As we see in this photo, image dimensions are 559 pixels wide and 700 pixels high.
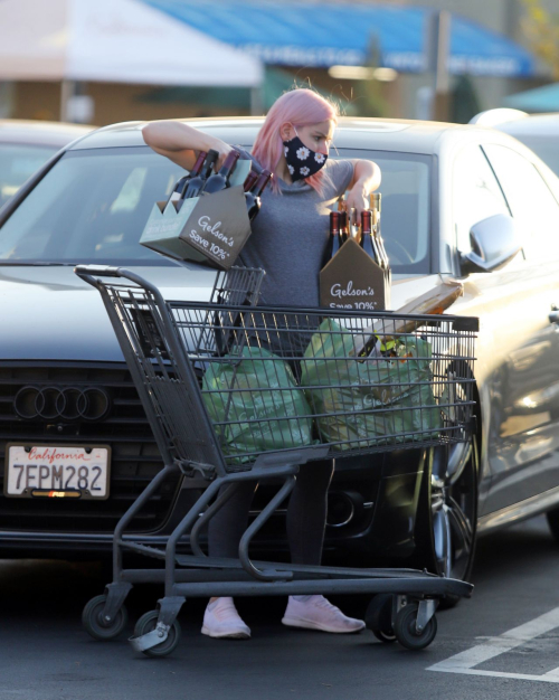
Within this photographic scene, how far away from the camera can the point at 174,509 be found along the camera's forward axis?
8906 millimetres

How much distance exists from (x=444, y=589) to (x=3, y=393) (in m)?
1.47

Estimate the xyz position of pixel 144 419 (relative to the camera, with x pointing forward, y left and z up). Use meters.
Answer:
(8.89, 0.41, -0.21)

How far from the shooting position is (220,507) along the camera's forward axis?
8070 mm

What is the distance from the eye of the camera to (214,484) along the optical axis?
7875 millimetres

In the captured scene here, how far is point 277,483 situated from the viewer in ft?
29.1

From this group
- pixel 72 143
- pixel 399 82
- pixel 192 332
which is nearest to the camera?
pixel 192 332

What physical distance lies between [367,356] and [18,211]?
13.3ft

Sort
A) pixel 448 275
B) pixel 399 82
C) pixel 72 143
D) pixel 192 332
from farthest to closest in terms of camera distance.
1. pixel 399 82
2. pixel 72 143
3. pixel 448 275
4. pixel 192 332

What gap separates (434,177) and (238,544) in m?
2.73

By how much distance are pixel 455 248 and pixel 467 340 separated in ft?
5.75

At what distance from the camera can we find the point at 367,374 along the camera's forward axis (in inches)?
331

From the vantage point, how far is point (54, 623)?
9.70 metres

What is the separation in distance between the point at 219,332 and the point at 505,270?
3.45 metres

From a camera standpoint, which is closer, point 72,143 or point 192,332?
point 192,332

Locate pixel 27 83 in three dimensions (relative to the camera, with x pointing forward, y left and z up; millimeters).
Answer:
(49750, 4248, 4493)

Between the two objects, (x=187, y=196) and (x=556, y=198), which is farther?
(x=556, y=198)

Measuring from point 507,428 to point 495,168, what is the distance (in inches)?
83.6

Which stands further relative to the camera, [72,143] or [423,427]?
[72,143]

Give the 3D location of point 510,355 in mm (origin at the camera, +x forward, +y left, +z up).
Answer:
(10562, -826, -18)

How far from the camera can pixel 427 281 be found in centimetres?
1023

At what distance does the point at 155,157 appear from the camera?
39.4 feet

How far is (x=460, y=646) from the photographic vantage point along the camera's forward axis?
9211mm
